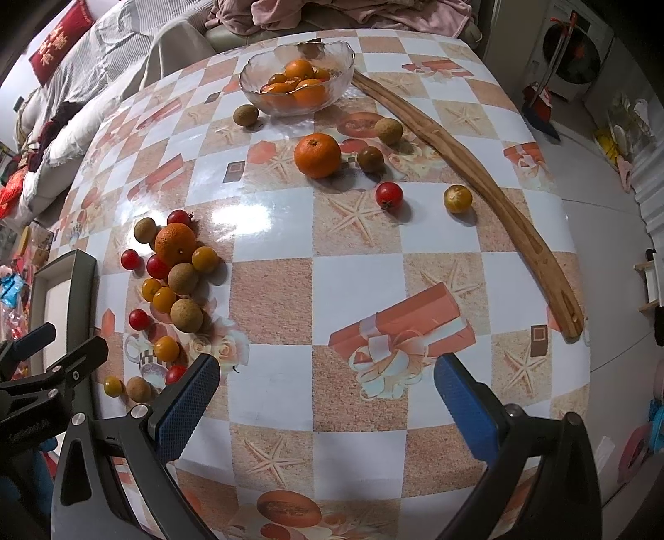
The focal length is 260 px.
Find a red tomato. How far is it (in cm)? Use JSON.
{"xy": [388, 195], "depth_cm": 17.4}
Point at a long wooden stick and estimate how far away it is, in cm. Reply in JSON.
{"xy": [478, 167], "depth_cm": 17.7}
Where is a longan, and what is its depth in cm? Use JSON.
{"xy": [388, 131], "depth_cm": 18.7}
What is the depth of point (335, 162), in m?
0.19
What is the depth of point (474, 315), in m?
0.16
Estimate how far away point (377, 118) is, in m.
0.21
